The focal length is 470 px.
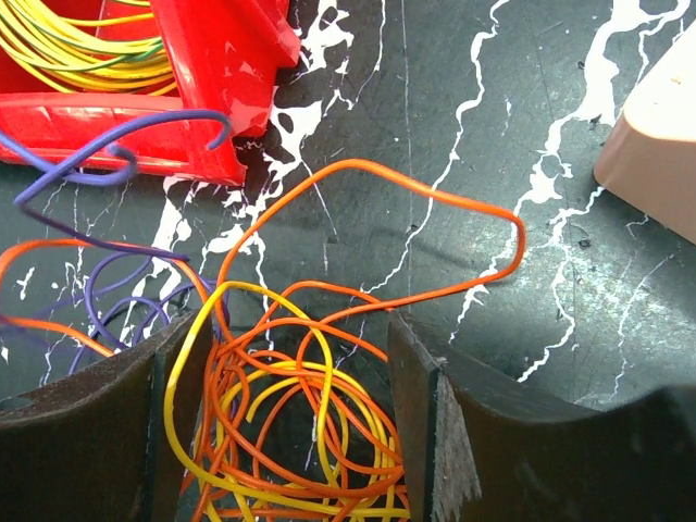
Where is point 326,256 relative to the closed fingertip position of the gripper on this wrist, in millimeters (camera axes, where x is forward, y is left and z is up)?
(18, -9, 21)

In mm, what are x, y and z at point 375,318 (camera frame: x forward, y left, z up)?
(158, -9, -19)

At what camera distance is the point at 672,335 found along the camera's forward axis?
131 mm

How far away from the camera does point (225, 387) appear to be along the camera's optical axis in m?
0.150

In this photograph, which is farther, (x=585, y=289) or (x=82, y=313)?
(x=82, y=313)

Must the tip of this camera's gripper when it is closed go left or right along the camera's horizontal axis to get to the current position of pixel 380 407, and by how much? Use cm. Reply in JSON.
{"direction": "right", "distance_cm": 2.7}

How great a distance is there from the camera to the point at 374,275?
160mm

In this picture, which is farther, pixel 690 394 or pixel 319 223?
pixel 319 223

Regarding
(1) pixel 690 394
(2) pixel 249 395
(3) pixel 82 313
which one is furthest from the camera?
(3) pixel 82 313

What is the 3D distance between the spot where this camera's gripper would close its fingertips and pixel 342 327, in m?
0.021

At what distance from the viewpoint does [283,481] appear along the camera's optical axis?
0.524 feet

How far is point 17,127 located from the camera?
169 mm

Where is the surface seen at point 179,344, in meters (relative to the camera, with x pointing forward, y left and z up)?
(0.115, 0.042, -0.021)

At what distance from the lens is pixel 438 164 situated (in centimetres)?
15.8

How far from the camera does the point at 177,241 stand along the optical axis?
0.616ft

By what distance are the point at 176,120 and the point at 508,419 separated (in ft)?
0.370

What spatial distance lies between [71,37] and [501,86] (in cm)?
14.8

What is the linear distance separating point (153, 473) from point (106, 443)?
0.026 meters

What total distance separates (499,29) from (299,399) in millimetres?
141

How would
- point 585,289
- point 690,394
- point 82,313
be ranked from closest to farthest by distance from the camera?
point 690,394 → point 585,289 → point 82,313

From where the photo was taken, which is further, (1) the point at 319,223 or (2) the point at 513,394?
(1) the point at 319,223

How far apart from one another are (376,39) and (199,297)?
0.384 feet

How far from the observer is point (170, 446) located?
0.344 feet

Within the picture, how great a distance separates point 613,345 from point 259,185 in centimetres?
12.8

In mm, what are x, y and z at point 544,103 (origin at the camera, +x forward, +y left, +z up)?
(151, -61, 49)

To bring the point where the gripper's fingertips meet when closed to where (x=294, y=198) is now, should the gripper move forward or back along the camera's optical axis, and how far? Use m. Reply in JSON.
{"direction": "forward", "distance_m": 0.025}

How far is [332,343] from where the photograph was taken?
0.161m
